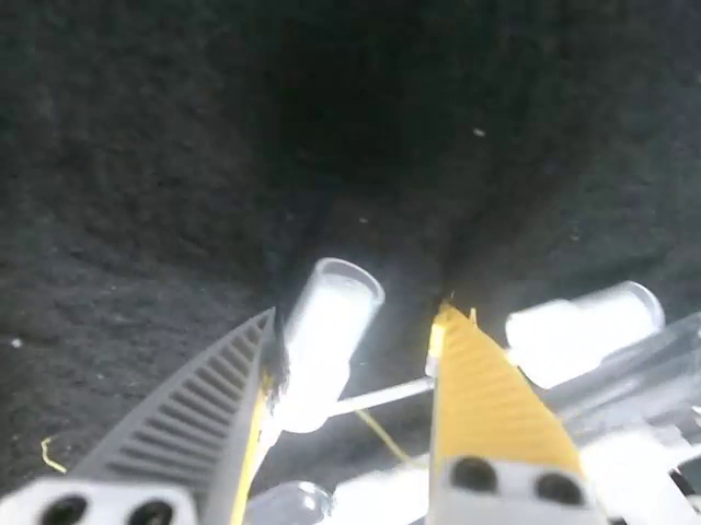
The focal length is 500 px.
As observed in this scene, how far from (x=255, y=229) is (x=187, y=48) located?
0.041 metres

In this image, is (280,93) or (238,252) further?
(238,252)

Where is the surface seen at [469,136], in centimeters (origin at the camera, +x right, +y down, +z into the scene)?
(2.9, -2.7, 11.1)

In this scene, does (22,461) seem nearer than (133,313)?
No

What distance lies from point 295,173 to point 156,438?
0.192 feet

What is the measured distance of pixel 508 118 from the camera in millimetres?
111

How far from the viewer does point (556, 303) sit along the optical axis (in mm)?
152

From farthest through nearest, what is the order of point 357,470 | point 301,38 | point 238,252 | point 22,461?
point 357,470 > point 22,461 > point 238,252 > point 301,38

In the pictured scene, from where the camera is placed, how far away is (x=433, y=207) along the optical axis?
0.399 ft

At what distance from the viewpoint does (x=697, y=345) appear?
18.1 cm

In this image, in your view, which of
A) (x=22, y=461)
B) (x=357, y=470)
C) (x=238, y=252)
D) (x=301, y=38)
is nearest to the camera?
(x=301, y=38)

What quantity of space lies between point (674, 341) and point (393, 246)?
4.84 inches

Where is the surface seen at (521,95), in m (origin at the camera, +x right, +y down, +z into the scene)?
(0.040, -0.035, 0.108)

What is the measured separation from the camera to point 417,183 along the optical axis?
0.116m

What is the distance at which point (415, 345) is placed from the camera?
153 mm

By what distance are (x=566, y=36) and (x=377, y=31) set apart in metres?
0.040

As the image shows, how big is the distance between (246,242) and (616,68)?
9.0 centimetres

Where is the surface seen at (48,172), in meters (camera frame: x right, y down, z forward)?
(-0.056, -0.016, 0.098)

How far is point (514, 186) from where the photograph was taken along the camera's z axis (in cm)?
12.3

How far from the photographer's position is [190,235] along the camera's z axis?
0.113 meters

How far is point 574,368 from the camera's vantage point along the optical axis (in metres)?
0.153

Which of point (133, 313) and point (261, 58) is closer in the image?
point (261, 58)

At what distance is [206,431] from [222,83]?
2.54 inches
